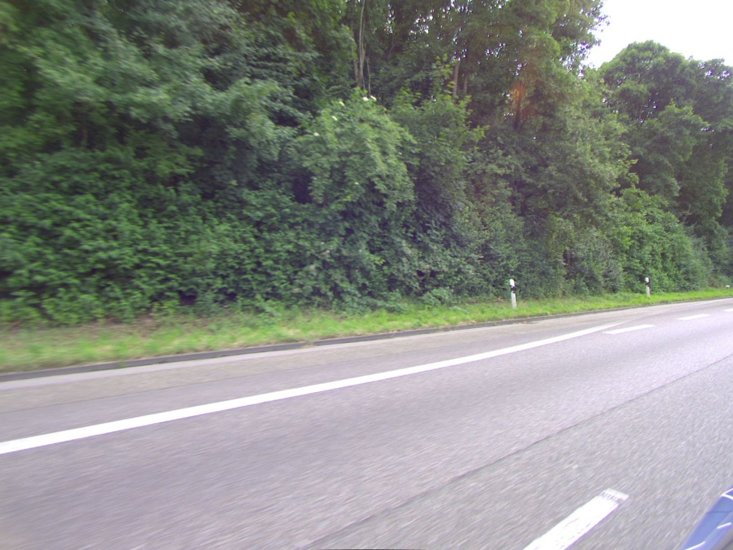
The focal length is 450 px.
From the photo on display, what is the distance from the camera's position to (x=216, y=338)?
28.3 feet

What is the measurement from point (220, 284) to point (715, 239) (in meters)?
46.4

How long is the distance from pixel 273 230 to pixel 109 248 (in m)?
3.92

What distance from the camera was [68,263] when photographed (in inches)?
367

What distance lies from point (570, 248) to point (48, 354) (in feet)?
74.1

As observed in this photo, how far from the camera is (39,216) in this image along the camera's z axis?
917cm

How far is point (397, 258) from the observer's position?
14.3 m

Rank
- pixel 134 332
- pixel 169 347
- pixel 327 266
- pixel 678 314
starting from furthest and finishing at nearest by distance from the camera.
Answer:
pixel 678 314
pixel 327 266
pixel 134 332
pixel 169 347

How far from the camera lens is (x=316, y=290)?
42.2 ft

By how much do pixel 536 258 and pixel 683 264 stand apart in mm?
18786

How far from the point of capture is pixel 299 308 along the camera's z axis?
40.3 ft

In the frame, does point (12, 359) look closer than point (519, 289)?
Yes

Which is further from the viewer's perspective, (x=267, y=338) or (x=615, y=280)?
(x=615, y=280)

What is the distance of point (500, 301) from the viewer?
695 inches

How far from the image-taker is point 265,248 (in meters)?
11.8

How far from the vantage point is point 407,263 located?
1451 cm

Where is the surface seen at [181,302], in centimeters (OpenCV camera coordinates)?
(-442, 64, 1090)

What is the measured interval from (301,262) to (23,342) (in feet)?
21.3

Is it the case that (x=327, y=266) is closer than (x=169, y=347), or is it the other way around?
(x=169, y=347)

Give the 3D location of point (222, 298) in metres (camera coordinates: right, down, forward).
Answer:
(-3.64, 0.56, 11.56)

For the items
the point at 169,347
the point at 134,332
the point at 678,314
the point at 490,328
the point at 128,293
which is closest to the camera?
the point at 169,347

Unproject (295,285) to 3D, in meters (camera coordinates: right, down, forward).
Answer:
(-1.88, 0.28, 12.07)

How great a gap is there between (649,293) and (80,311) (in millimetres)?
25492
